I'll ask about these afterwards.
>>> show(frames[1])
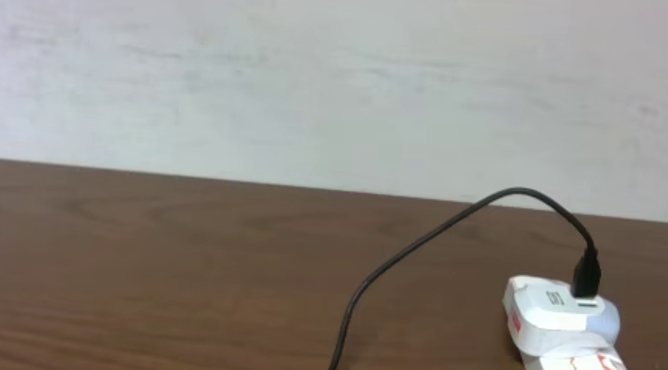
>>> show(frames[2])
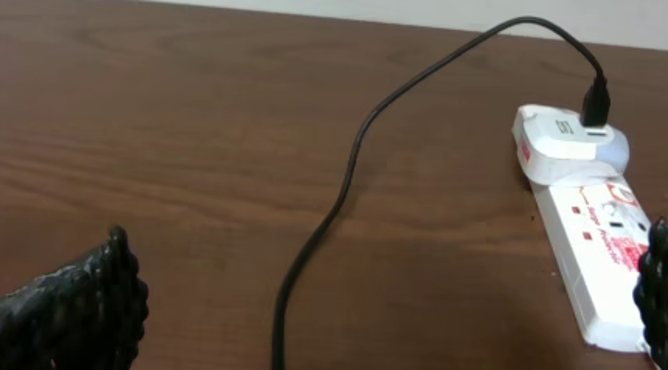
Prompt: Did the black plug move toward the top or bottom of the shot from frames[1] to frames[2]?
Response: top

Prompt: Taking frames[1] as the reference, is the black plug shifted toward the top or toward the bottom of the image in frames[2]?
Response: toward the top

